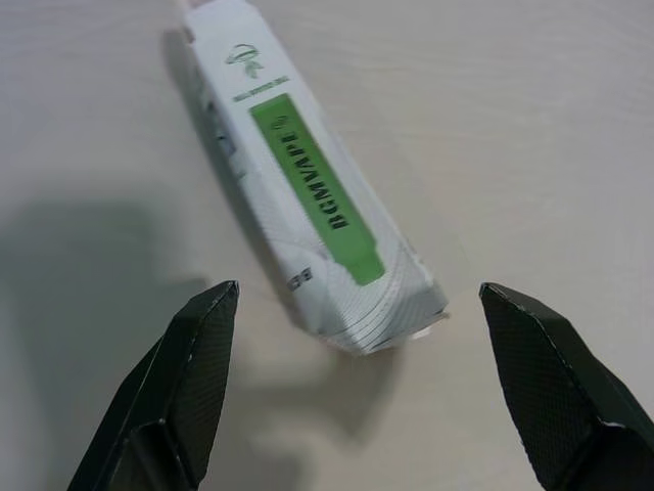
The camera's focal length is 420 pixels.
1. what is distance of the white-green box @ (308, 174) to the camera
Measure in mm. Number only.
144
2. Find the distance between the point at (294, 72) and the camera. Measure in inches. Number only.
6.2
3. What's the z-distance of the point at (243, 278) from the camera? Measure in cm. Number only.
15.6
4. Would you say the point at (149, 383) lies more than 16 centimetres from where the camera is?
no
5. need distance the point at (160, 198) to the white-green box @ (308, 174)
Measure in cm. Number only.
6.1
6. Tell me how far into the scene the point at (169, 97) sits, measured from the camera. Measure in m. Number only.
0.181
